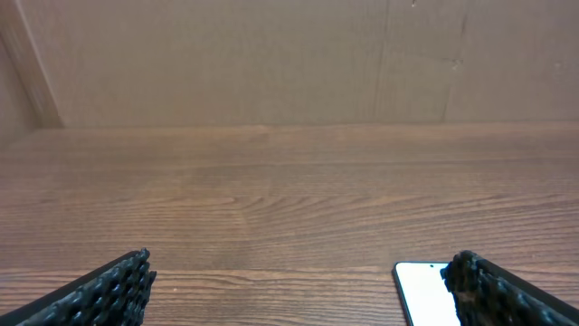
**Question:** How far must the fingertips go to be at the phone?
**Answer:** ~22.6 centimetres

